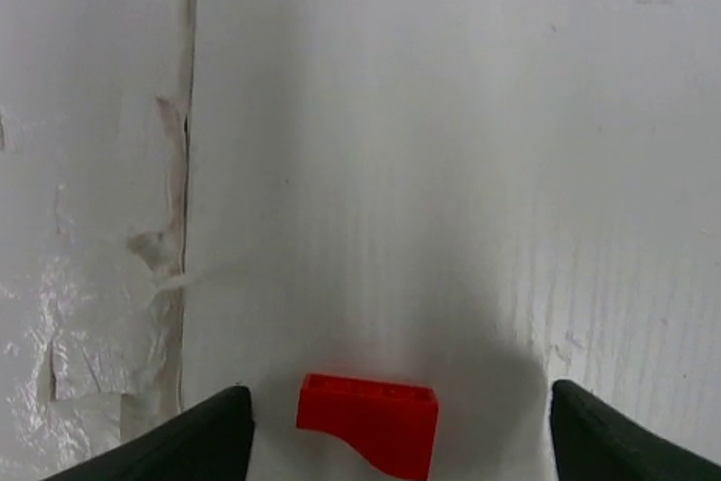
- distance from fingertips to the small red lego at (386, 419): 0.4 in.
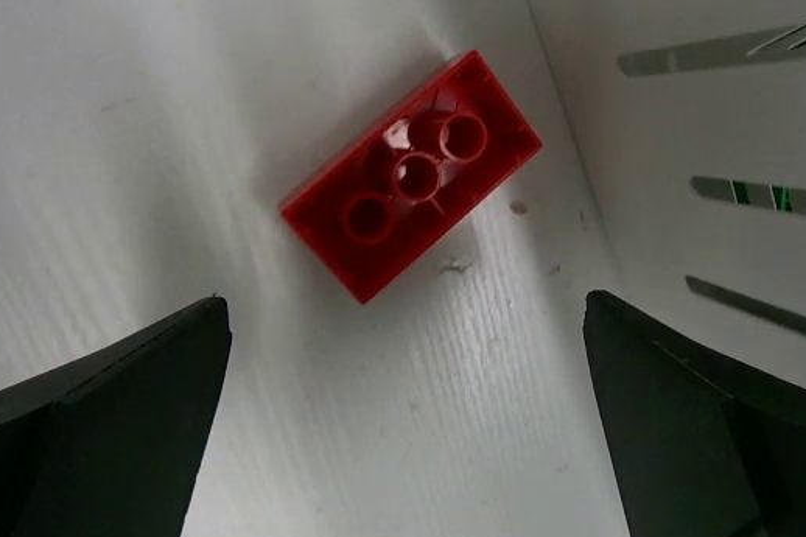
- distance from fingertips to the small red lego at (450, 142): 1.8 in.
